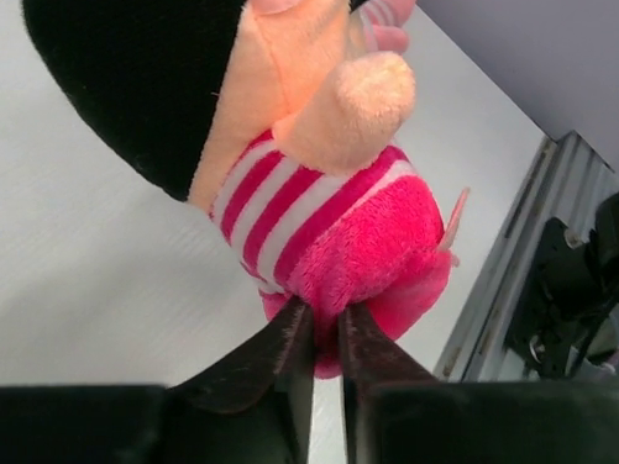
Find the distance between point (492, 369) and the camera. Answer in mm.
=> 413 mm
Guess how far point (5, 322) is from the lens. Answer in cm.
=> 27.3 cm
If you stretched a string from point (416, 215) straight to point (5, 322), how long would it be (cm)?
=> 24.9 cm
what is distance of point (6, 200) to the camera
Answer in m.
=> 0.302 m
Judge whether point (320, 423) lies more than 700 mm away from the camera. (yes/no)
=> no
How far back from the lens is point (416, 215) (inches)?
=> 4.9 in
